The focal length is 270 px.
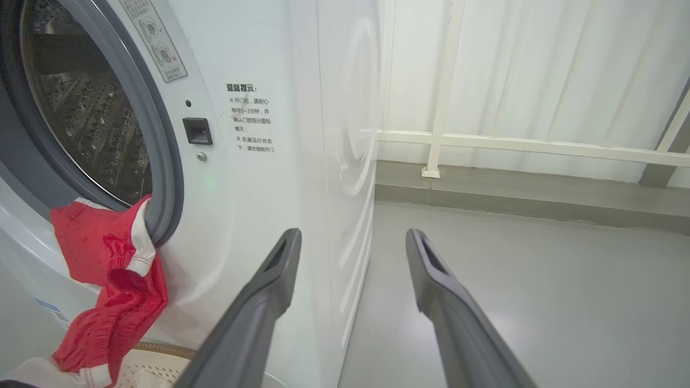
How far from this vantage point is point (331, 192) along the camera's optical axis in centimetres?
25.9

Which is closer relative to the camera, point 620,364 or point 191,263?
point 191,263

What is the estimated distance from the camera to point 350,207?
0.358m

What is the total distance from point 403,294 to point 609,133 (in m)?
0.922

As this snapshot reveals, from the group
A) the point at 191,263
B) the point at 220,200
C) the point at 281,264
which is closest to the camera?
the point at 281,264

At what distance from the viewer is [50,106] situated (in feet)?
1.198

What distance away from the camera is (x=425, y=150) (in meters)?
1.027

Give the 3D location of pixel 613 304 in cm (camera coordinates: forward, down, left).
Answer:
(58.2, 26.7, -63.3)

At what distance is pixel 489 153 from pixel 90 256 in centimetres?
117.3

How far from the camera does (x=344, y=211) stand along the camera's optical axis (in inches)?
12.68

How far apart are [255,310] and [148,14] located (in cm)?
21.0

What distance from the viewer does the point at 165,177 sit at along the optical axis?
0.241 m

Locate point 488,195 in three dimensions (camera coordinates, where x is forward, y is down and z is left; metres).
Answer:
(0.905, 0.016, -0.503)

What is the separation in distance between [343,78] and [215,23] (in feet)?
0.409

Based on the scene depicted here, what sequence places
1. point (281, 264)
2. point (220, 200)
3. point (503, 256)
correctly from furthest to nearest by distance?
point (503, 256)
point (220, 200)
point (281, 264)

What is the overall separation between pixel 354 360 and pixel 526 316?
397mm

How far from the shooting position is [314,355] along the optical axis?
29.2 cm

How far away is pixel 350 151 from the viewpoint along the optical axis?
1.040 feet

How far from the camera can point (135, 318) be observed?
0.909 ft

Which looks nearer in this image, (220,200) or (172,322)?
(220,200)

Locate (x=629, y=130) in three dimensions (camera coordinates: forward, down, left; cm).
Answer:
(85.7, -20.7, -98.6)

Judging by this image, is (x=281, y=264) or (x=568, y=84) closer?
(x=281, y=264)

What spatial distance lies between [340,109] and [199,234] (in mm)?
191
